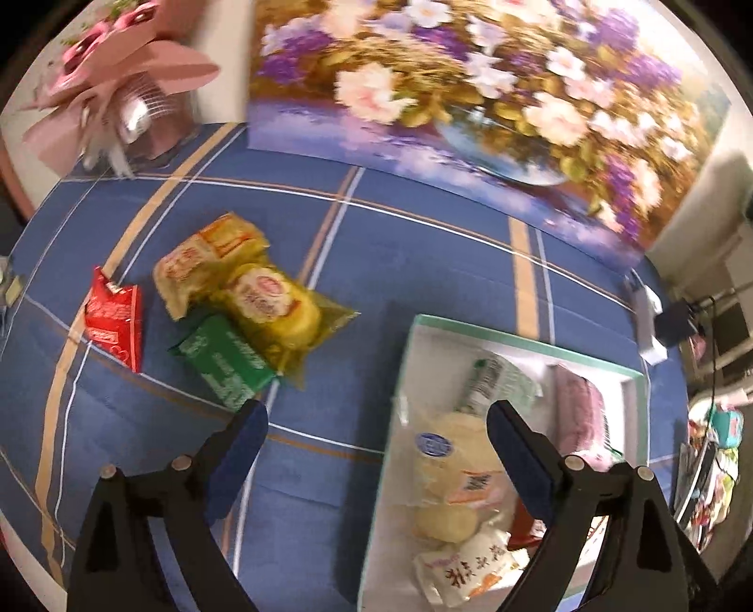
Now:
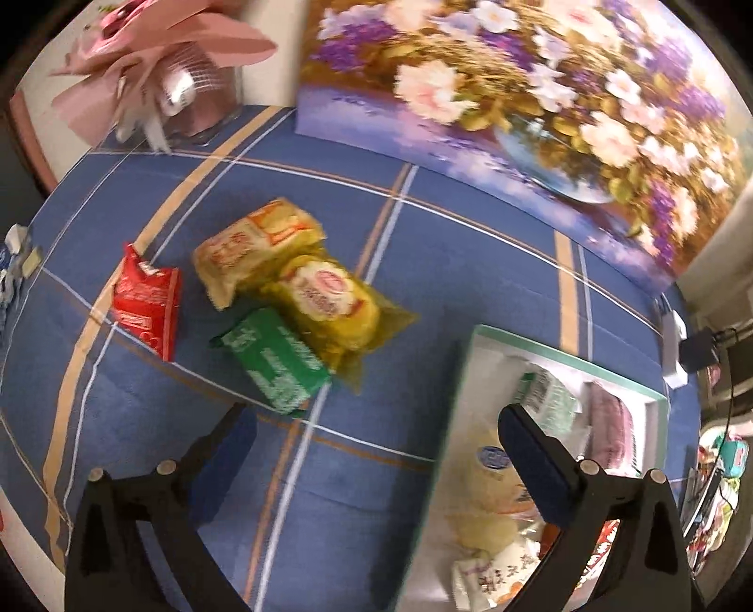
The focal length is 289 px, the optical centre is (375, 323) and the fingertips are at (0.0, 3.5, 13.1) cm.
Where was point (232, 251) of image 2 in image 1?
[184, 265]
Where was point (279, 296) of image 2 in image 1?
[226, 303]
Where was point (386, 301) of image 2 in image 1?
[327, 300]
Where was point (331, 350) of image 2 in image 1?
[271, 350]
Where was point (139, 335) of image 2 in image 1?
[109, 350]
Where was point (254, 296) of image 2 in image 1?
[206, 305]
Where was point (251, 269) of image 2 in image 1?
[202, 281]
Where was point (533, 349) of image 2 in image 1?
[484, 336]
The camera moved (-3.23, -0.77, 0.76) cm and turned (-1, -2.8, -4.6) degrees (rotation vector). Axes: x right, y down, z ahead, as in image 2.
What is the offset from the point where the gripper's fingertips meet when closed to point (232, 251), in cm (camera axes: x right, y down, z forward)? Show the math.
In image 1: (184, 265)
Lens distortion: too large to triangulate
Estimated depth ≈ 18.1 cm
Right of the camera ≈ -10.0 cm
Down from the camera ≈ -5.0 cm
From the fingertips = (right, down, depth) - fingertips = (-10.0, -5.0, 18.1) - (0.0, 3.5, 13.1) = (-10.0, -8.5, 5.0) cm
Would closing now pinch that exact spot? no
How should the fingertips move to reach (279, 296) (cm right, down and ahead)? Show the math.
In image 1: (226, 303)
Lens distortion: too large to triangulate
Estimated depth ≈ 18.0 cm
Right of the camera ≈ -6.2 cm
Down from the camera ≈ -1.7 cm
From the fingertips = (right, down, depth) - fingertips = (-6.2, -1.7, 18.0) - (0.0, 3.5, 13.1) = (-6.2, -5.2, 4.9) cm
Would closing now pinch that exact spot? no
